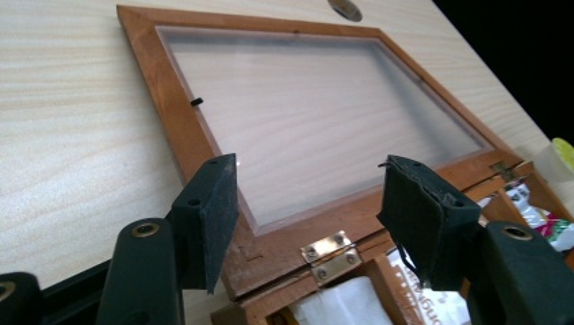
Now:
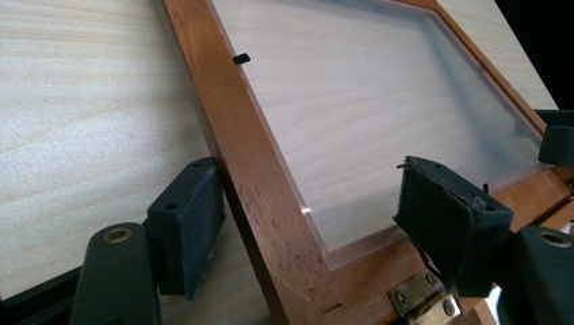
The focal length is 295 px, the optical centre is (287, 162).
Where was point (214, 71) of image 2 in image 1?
[177, 112]
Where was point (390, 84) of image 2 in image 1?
[340, 104]
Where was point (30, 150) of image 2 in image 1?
[56, 180]
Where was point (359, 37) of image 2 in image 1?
[310, 69]
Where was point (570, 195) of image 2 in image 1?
[494, 175]
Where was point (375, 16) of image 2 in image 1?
[325, 50]
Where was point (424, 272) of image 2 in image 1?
[333, 235]
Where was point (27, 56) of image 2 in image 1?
[51, 117]
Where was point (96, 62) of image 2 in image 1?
[98, 116]
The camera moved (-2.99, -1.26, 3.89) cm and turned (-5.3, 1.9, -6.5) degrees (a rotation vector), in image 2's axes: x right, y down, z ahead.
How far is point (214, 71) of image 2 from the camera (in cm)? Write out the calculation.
Match in image 1: (177, 112)
Lens distortion: small
Corrected for the turn = (177, 112) rotated by (5.3, -1.9, 6.5) degrees = (171, 69)
Disparity in x = 171 - 214 = -43 px
Pixels from centre = 171 - 287 = -116 px
Depth = (focal length × move right - pixels from centre × move ahead) / disparity = (295 × (-2.99) - (-116) × 3.89) / (-43) = (-882.05 - (-451.24)) / (-43) = -430.81 / (-43) = 10.0 cm
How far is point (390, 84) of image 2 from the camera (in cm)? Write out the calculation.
Match in image 1: (340, 104)
Lens distortion: small
Corrected for the turn = (340, 104) rotated by (5.3, -1.9, 6.5) degrees = (339, 82)
Disparity in x = 339 - 390 = -51 px
Pixels from centre = 339 - 287 = 52 px
Depth = (focal length × move right - pixels from centre × move ahead) / disparity = (295 × (-2.99) - 52 × 3.89) / (-51) = (-882.05 - 202.28) / (-51) = -1084.33 / (-51) = 21.3 cm
